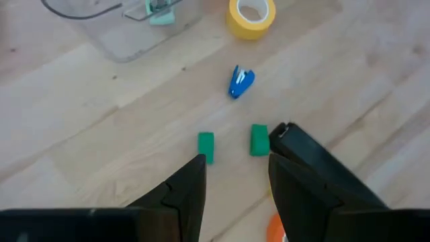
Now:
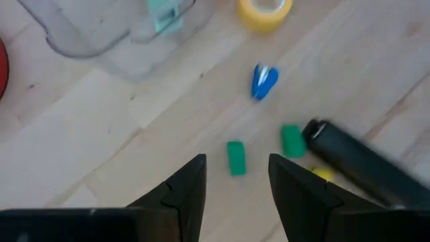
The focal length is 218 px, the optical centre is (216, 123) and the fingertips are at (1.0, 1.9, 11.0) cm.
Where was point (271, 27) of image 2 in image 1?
[254, 35]
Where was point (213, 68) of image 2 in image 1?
[196, 63]
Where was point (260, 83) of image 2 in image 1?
[237, 83]
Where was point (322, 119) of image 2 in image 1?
[290, 121]
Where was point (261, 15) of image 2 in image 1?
[246, 22]
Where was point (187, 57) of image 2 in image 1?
[173, 49]
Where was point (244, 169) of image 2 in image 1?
[212, 159]
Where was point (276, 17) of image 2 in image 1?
[259, 27]
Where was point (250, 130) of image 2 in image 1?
[223, 124]
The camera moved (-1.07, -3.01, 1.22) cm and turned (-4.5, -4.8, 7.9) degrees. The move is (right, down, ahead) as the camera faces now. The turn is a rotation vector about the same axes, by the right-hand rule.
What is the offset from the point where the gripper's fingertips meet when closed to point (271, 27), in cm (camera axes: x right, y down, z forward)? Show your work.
In image 1: (254, 35)
Lens distortion: small
With the camera's turn undone = (254, 35) rotated by (4.5, 4.8, -7.9) degrees = (260, 7)
Disparity in y = 7 - 27 = -20 px
Pixels from centre = 7 - 123 = -116 px
Depth = (focal length · move down - pixels from centre · move ahead) / disparity = (218 · (-3.01) - (-116) · 1.22) / (-20) = (-656.18 - (-141.52)) / (-20) = -514.66 / (-20) = 25.7 cm
Right of the camera = (x - centre x) · depth / focal length = (271 - 216) · 25.7 / 218 = 6.5 cm
Down from the camera = (y - centre y) · depth / focal length = (27 - 123) · 25.7 / 218 = -11.3 cm
From the fingertips = (right, down, depth) - fingertips = (6.5, -11.3, 25.7) - (1.0, 1.9, 11.0) = (5.5, -13.2, 14.7) cm
Between the fingers? no
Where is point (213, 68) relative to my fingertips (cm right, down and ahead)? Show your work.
In image 1: (196, 63)
Lens distortion: small
With the camera's turn undone = (196, 63) rotated by (4.5, 4.8, -7.9) degrees = (205, 47)
Disparity in y = 47 - 68 = -21 px
Pixels from centre = 47 - 123 = -76 px
Depth = (focal length · move down - pixels from centre · move ahead) / disparity = (218 · (-3.01) - (-76) · 1.22) / (-21) = (-656.18 - (-92.72)) / (-21) = -563.46 / (-21) = 26.8 cm
Right of the camera = (x - centre x) · depth / focal length = (213 - 216) · 26.8 / 218 = -0.4 cm
Down from the camera = (y - centre y) · depth / focal length = (68 - 123) · 26.8 / 218 = -6.8 cm
From the fingertips = (right, down, depth) - fingertips = (-0.4, -6.8, 26.8) - (1.0, 1.9, 11.0) = (-1.4, -8.7, 15.8) cm
Between the fingers? no
